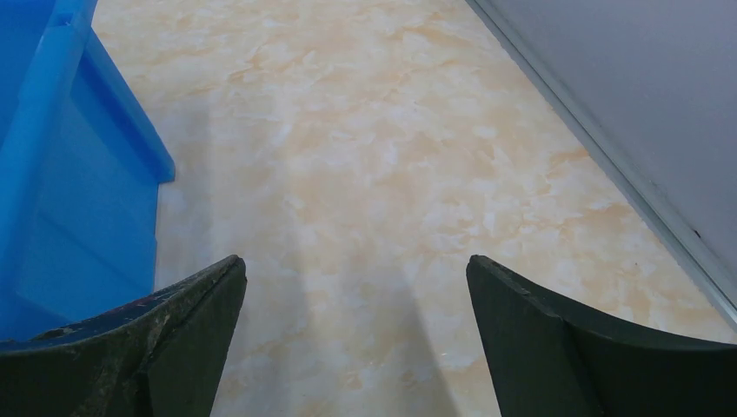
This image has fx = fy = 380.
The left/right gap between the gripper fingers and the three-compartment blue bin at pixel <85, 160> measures 11.8 centimetres to the left.
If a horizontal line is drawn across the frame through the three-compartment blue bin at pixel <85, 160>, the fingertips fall below it.
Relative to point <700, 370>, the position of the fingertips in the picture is higher.
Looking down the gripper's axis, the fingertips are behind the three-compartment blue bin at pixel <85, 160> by 4.0 centimetres.
